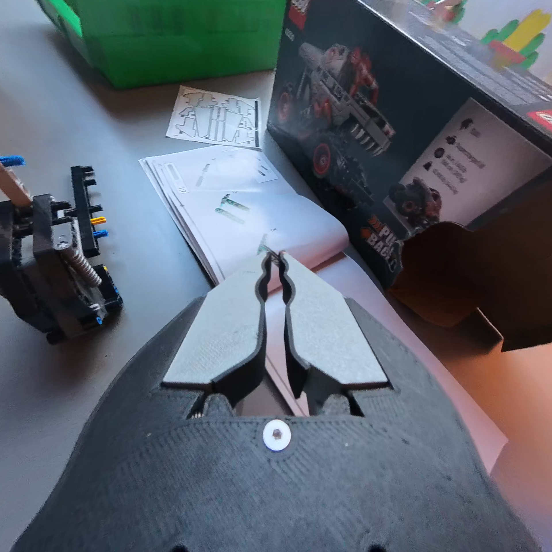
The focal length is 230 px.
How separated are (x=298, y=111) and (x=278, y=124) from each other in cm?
4.4

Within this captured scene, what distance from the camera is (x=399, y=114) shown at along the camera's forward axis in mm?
160

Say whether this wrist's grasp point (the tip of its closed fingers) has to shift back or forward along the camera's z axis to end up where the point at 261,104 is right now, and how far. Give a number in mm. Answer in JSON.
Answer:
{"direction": "forward", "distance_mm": 182}

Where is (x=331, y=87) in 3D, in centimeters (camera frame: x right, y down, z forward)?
(4.8, -16.3, 20.0)

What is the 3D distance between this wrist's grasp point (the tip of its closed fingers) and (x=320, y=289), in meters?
0.06

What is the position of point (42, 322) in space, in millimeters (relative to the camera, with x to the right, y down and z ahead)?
(-119, 24, 119)

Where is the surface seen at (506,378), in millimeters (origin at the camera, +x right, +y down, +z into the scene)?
(203, 90, 204)

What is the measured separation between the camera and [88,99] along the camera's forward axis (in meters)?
0.27

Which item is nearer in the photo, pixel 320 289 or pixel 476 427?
pixel 320 289

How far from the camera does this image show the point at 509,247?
0.16m

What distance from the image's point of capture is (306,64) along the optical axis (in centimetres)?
21.5

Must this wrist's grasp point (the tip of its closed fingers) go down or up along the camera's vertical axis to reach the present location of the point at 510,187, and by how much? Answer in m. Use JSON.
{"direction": "up", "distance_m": 0.033}

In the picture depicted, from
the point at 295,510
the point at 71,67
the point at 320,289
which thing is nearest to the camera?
the point at 295,510

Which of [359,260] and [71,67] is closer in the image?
[359,260]

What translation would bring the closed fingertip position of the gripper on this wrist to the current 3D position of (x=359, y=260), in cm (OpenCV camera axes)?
(8.5, -0.2, 8.1)

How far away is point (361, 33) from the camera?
0.16 m

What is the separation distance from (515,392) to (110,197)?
395 mm

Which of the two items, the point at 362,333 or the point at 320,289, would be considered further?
the point at 320,289

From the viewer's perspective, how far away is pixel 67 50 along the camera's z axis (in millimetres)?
305

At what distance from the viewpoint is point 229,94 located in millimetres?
333

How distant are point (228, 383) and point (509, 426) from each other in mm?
247

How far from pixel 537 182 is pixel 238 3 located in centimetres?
38.0

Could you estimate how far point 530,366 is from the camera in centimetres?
21.4

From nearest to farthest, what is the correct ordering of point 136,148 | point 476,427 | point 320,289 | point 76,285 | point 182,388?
point 182,388 < point 320,289 < point 76,285 < point 476,427 < point 136,148

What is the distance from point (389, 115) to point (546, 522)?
300mm

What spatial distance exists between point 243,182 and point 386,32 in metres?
0.16

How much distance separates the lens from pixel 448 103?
0.442 feet
